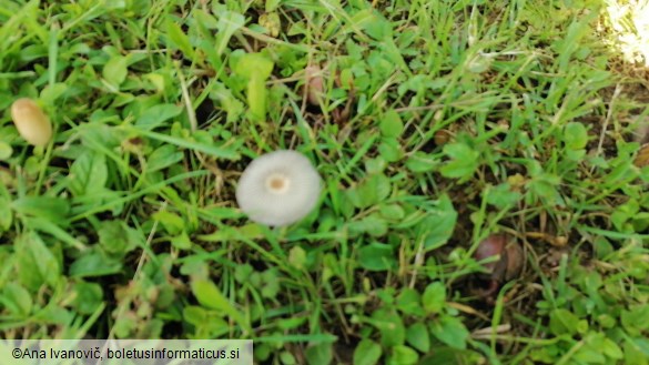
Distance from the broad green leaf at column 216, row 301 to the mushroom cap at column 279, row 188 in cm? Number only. 5.0
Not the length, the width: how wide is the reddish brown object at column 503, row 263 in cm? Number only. 1.9
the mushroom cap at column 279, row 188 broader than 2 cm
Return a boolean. true
